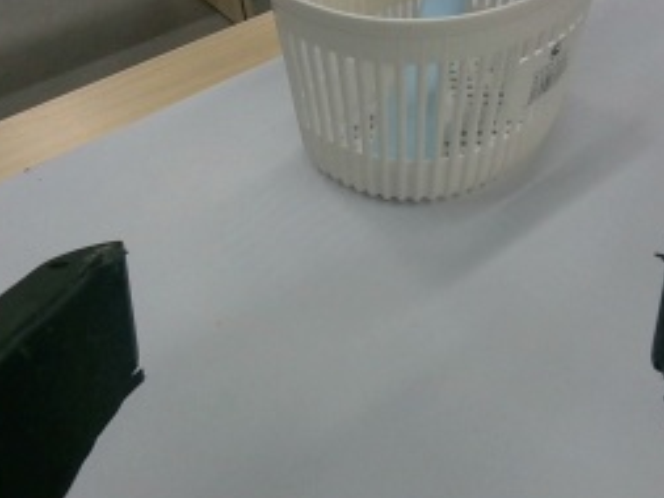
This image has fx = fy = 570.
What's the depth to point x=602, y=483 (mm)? 193 mm.
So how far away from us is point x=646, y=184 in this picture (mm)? 279 mm.
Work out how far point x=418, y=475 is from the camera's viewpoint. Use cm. 20.0 cm.
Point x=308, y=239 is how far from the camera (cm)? 27.4 cm.
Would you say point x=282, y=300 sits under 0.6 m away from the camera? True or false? True.
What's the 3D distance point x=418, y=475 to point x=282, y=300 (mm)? 93 mm.
